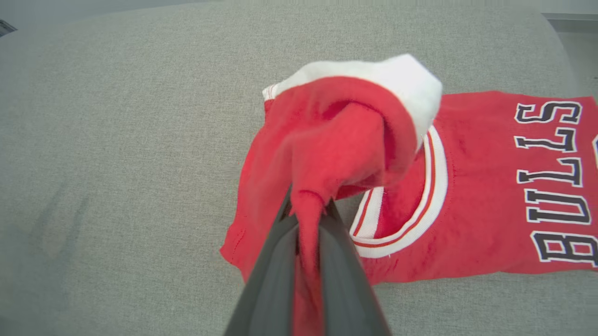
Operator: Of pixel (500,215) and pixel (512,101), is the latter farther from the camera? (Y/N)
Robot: Y.
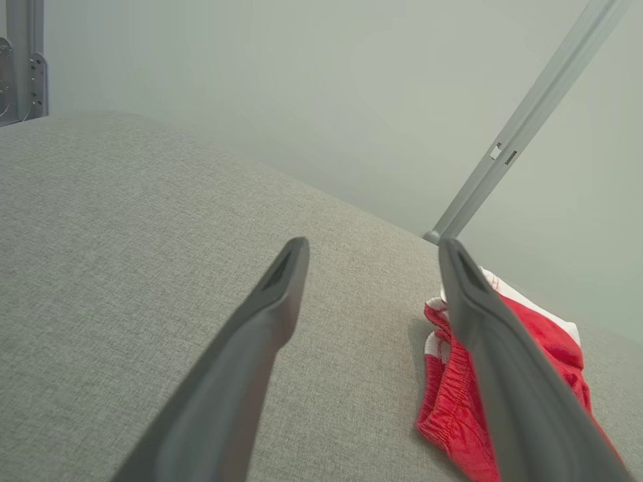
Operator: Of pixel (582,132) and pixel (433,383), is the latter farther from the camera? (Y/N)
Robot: N.
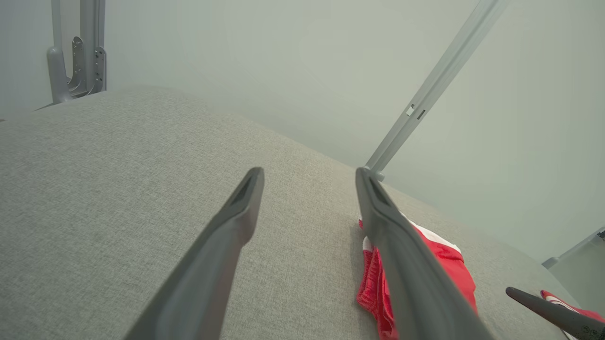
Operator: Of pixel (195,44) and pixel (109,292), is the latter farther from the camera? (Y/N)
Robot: N.
